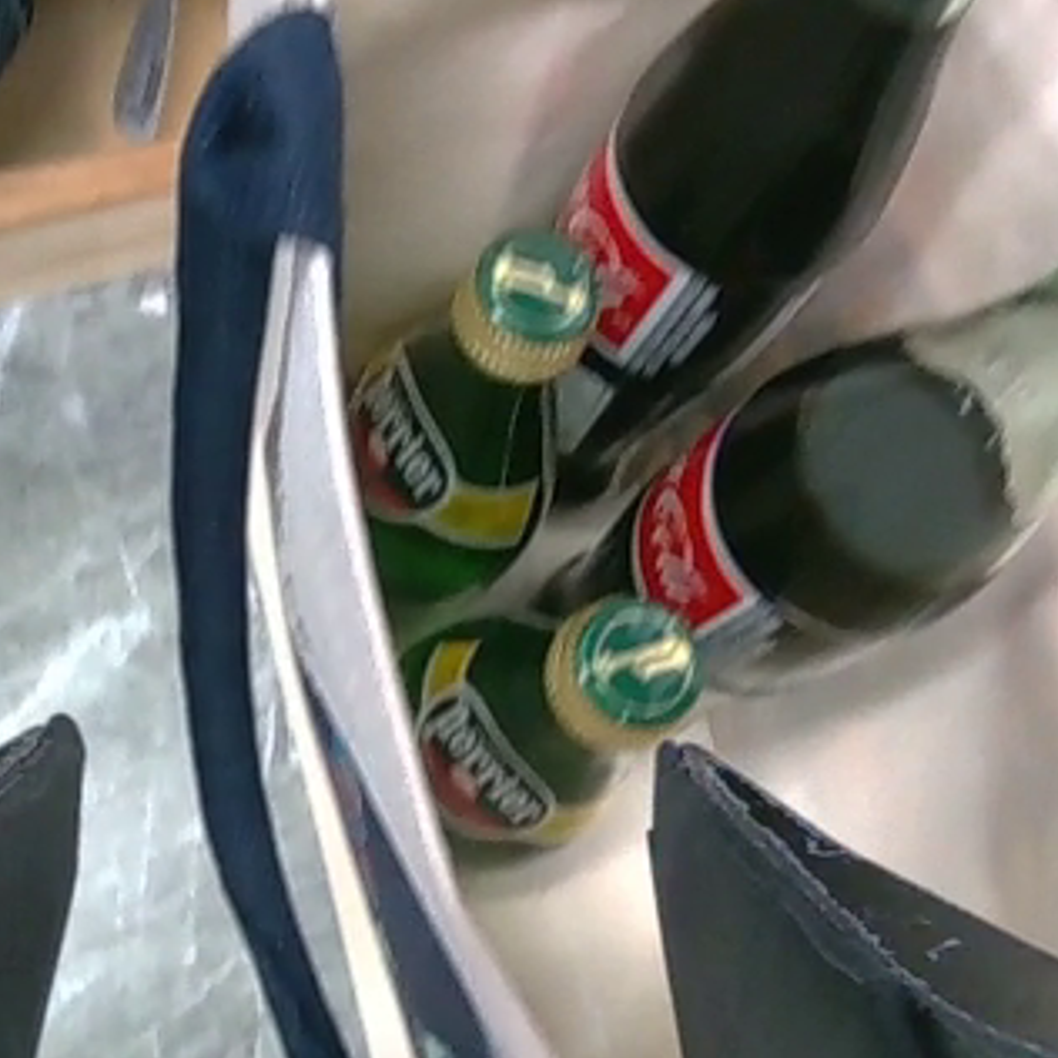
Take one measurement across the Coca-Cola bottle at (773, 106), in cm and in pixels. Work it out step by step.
Actual size ≈ 5.3 cm
Endpoints: (670, 44), (893, 180)
Size in the image = √((893 - 670)² + (180 - 44)²) = 261 px
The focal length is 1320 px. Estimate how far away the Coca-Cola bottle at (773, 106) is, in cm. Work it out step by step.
Distance from the camera = focal length · actual size / size in the image = 1320 · 5.3 / 261 = 26.8 cm
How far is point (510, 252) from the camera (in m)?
0.255
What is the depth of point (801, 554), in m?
0.251
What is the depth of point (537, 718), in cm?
27.3
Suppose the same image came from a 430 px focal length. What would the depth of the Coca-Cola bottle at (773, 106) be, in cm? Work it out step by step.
Distance from the camera = focal length · actual size / size in the image = 430 · 5.3 / 261 = 8.7 cm
